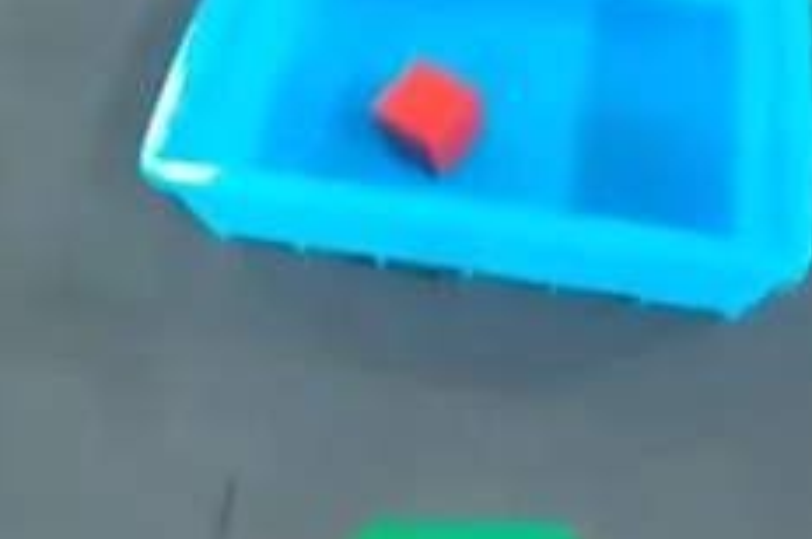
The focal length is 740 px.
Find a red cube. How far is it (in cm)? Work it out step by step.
Location: (432, 113)
Opposite edges: (392, 80), (469, 141)
Size in pixels = sqrt((469 - 392)**2 + (141 - 80)**2) = 98 px
Real size ~ 3.9 cm
Distance = focal length * real size / size in pixels = 740 * 3.9 / 98 = 29.4 cm
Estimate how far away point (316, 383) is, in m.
0.283
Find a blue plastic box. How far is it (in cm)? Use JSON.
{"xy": [624, 12], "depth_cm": 32.2}
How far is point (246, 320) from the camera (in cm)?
29.1
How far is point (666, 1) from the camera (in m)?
0.322
